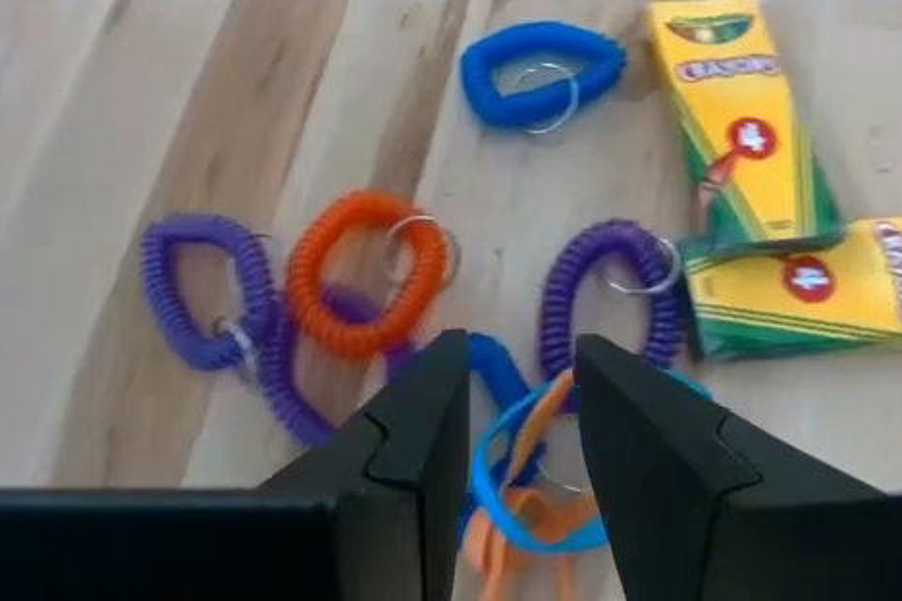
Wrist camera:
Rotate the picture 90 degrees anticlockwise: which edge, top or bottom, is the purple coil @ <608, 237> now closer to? Top.
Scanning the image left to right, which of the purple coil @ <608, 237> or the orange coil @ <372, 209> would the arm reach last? The purple coil.
